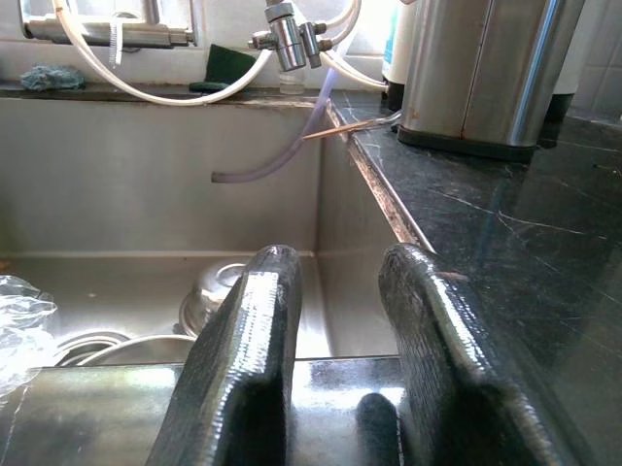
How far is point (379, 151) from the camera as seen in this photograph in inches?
12.24

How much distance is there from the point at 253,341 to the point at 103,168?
53.7cm

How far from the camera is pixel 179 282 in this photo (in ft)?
1.74

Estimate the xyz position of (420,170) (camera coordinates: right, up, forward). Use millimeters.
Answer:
(74, 43, 275)

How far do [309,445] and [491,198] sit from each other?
196 millimetres

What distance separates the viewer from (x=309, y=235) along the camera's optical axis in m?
0.57

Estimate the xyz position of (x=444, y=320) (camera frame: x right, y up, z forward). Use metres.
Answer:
(0.022, -0.015, 0.065)

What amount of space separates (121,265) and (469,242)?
0.51 m

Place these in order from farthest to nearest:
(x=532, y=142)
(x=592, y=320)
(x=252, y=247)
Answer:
(x=252, y=247) → (x=532, y=142) → (x=592, y=320)

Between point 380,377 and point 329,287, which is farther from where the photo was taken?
point 329,287

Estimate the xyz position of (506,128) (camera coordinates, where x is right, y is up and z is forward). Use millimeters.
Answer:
(147, 79, 300)

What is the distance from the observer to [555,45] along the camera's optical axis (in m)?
0.28

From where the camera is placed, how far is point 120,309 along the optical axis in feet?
1.59

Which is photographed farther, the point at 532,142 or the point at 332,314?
the point at 332,314

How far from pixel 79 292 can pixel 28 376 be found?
0.49 m

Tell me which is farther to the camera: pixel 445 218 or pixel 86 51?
pixel 86 51

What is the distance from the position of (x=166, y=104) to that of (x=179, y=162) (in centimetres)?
8.2

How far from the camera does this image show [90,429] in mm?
89

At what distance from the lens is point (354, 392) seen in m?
0.10

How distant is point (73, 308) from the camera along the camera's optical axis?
48.3cm

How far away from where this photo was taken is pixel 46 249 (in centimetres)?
56.3

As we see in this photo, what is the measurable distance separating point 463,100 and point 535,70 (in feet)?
0.17

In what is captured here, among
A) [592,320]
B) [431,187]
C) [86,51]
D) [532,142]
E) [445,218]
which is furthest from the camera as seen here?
[86,51]
